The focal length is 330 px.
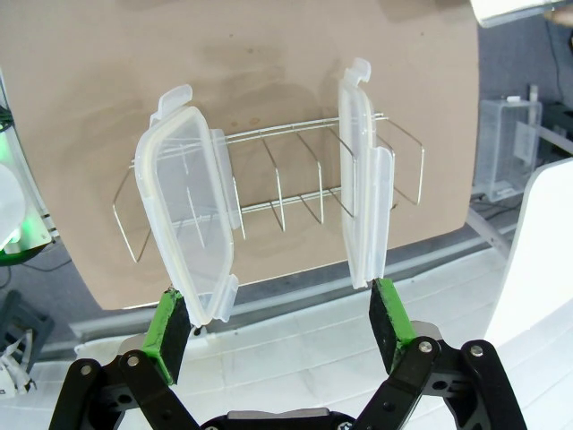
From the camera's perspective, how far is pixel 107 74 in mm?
291

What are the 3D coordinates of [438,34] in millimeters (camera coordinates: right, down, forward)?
(185, -232, 331)

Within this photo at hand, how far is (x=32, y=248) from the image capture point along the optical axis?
1.622 ft

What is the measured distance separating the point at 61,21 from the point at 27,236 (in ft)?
1.392

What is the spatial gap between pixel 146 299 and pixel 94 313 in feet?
4.811

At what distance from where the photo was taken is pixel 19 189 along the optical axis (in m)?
0.427

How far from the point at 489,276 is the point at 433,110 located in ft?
5.668

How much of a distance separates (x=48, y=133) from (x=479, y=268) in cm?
210.2

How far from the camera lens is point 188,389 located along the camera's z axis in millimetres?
1369

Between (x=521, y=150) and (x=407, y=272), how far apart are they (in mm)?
993

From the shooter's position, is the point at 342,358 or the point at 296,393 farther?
the point at 342,358

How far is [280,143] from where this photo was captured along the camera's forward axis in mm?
366

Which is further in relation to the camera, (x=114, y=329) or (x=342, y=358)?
(x=114, y=329)

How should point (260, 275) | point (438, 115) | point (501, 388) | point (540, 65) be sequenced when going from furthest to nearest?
1. point (540, 65)
2. point (260, 275)
3. point (438, 115)
4. point (501, 388)

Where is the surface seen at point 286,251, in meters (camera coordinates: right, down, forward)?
(-0.005, 0.041, 0.435)

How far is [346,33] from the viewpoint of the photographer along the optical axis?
319mm

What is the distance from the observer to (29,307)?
1419 millimetres

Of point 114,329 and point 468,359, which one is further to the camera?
point 114,329

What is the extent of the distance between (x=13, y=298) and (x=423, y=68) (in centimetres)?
207.8

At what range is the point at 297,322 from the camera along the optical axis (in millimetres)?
1638

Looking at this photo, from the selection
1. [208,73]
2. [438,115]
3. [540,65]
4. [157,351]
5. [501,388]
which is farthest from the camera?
[540,65]

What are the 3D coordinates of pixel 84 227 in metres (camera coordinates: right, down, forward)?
(-0.267, 0.009, 0.364)

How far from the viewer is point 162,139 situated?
212 mm
